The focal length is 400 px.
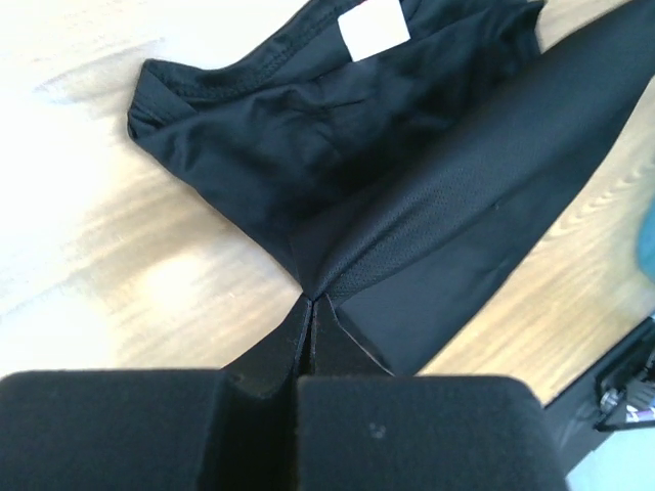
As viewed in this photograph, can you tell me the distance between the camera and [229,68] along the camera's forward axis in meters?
0.180

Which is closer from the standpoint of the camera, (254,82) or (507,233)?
(254,82)

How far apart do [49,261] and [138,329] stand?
0.050m

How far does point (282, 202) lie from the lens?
0.681ft

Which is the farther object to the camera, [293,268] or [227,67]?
[293,268]

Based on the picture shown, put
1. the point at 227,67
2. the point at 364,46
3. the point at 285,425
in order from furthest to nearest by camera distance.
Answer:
the point at 364,46 > the point at 227,67 > the point at 285,425

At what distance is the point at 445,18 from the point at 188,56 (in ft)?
0.468

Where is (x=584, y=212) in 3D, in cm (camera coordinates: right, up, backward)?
(21.8, 3.3, -34.0)

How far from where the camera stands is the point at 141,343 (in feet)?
0.649

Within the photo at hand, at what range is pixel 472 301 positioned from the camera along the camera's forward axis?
0.976 feet

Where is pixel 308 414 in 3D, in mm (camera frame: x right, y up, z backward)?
(-2, -13, -31)

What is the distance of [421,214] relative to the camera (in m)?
0.158

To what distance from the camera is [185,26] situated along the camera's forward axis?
0.554 feet

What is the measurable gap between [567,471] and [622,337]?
6.64 inches

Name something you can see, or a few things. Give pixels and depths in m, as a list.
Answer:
- white tag (374, 27): 0.204 m

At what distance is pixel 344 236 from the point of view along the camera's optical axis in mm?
151

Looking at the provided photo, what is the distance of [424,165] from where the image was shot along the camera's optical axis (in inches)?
6.47

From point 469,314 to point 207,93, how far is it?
23.4cm
